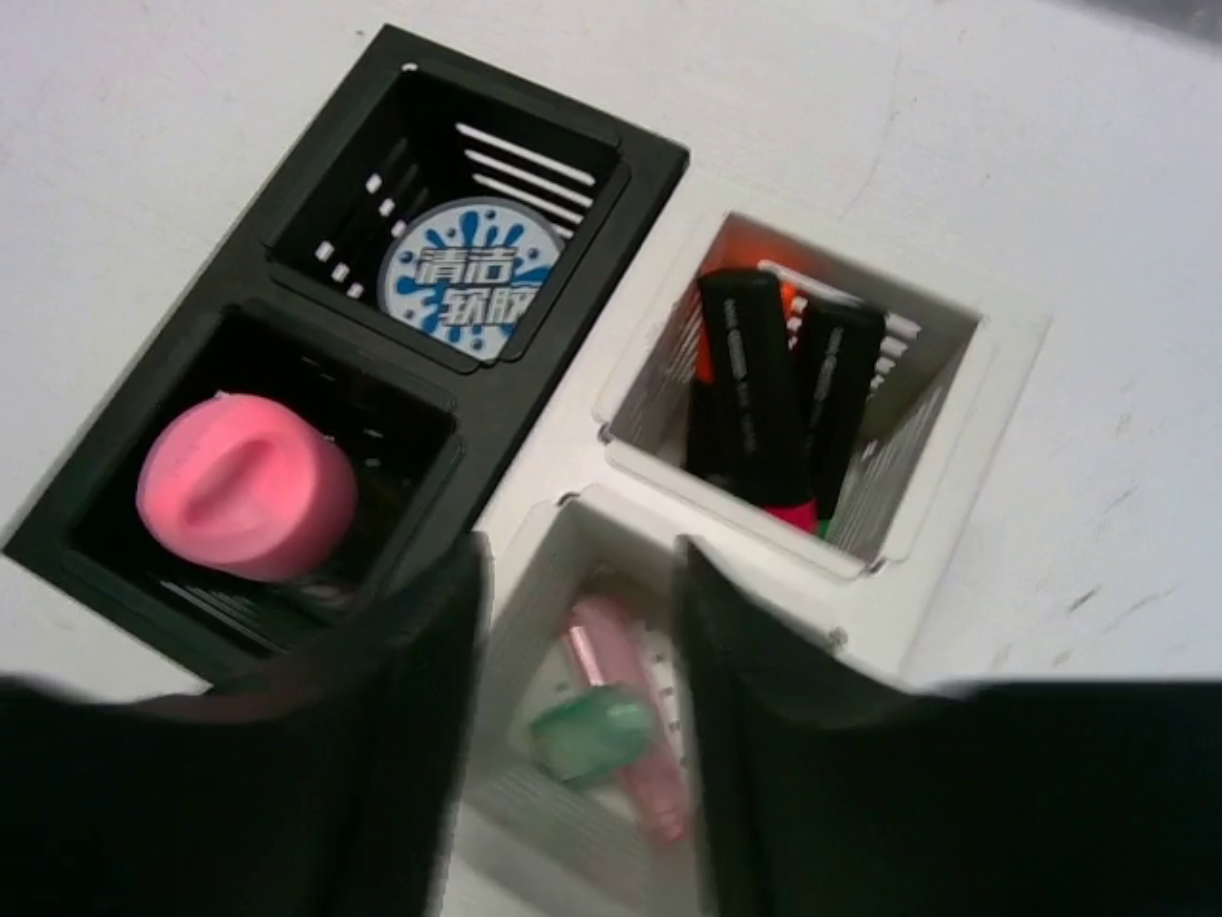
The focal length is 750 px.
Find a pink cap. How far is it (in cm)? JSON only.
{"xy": [243, 491], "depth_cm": 17.0}
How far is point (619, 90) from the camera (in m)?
0.378
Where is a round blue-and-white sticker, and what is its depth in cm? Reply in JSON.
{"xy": [468, 266], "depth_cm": 24.6}
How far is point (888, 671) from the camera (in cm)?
17.3
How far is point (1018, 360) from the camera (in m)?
0.192
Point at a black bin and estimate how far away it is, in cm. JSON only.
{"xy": [426, 128], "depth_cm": 24.3}
